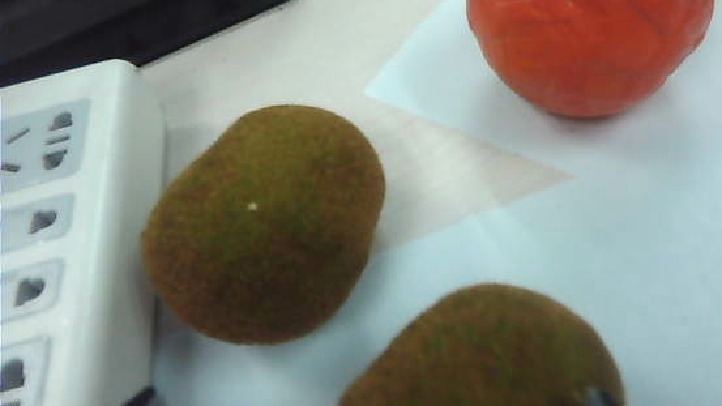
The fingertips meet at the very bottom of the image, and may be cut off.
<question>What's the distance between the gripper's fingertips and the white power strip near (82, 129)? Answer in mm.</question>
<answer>151 mm</answer>
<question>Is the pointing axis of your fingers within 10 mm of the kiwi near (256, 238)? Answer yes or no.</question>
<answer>No</answer>
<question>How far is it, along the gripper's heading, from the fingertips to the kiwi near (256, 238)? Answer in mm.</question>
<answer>51 mm</answer>
